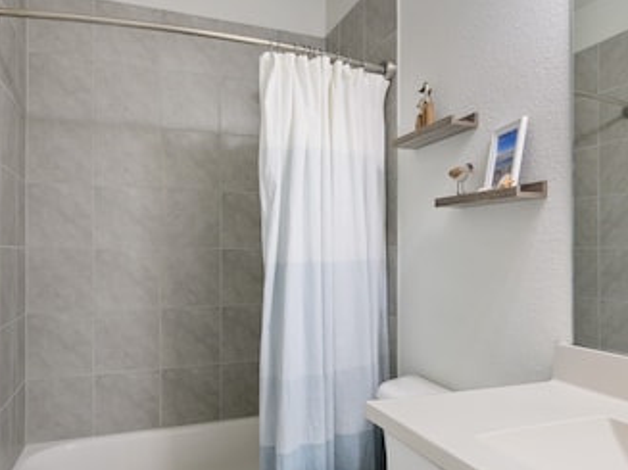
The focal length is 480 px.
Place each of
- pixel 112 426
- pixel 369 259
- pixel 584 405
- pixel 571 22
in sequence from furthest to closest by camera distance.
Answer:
pixel 112 426 → pixel 369 259 → pixel 571 22 → pixel 584 405

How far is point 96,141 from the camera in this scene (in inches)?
86.7

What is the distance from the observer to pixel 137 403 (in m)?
2.22

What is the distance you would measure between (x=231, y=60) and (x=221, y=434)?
1849 mm

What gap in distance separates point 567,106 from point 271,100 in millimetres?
970

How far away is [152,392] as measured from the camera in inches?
88.4

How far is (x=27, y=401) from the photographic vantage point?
2053 millimetres

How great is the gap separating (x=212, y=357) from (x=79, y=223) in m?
0.88

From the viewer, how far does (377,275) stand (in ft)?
6.09

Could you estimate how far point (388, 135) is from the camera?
1.97m

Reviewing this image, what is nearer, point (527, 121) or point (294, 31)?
point (527, 121)

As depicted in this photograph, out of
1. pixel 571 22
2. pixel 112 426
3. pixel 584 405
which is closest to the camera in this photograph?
pixel 584 405

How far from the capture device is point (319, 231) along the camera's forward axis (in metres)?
1.74

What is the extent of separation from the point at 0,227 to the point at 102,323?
26.3 inches

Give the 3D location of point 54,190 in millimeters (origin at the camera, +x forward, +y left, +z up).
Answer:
(2138, 1143, 189)

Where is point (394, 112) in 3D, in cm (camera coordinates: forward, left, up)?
(192, -32, 49)

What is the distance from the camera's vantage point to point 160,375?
7.43 ft

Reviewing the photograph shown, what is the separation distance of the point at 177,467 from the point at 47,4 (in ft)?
7.11

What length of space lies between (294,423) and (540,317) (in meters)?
0.90

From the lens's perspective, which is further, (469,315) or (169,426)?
(169,426)

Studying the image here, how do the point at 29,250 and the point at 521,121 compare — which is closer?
the point at 521,121

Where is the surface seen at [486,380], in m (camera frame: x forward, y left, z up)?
(1.39, -0.51, -0.44)

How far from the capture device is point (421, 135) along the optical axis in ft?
5.22
